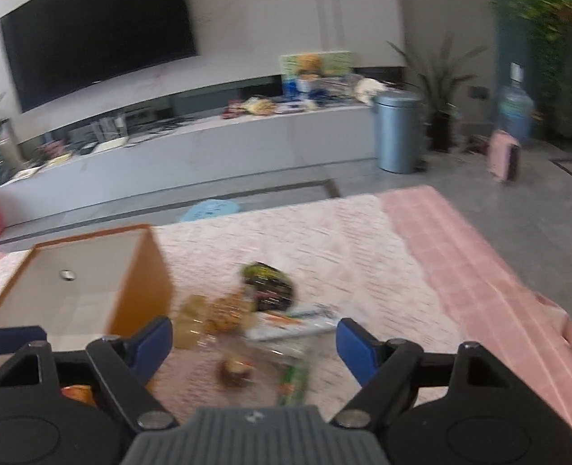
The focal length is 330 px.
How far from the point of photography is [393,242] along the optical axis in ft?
1.758

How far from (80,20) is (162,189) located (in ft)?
3.762

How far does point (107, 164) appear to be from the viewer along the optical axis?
1689mm

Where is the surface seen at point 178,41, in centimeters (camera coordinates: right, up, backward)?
(-54.9, 102.9, -153.2)

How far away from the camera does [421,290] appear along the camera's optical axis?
43.7 centimetres

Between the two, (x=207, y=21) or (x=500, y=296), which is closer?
(x=500, y=296)

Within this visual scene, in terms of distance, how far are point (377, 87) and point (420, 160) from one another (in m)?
0.455

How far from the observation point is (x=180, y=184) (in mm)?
1816

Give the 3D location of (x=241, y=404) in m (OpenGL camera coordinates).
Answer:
(-0.044, -0.183, -0.325)

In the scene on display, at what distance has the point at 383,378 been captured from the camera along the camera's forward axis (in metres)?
0.073

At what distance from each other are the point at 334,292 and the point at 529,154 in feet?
7.100

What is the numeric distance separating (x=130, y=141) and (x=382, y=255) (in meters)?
1.678

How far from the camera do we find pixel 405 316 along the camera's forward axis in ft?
1.322

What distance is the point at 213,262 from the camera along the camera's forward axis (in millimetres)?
540

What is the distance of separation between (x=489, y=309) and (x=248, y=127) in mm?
1533

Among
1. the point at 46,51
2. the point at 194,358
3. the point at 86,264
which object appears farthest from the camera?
the point at 46,51

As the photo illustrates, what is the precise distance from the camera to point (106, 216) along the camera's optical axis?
1654mm

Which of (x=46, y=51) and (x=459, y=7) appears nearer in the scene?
(x=46, y=51)

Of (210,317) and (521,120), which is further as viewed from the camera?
(521,120)

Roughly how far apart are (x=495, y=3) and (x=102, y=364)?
104.41 inches

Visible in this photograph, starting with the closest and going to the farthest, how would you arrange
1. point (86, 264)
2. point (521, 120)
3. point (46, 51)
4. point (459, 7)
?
point (86, 264) → point (46, 51) → point (459, 7) → point (521, 120)

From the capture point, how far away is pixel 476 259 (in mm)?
471

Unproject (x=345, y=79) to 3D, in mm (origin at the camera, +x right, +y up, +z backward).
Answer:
(353, 877, -1787)
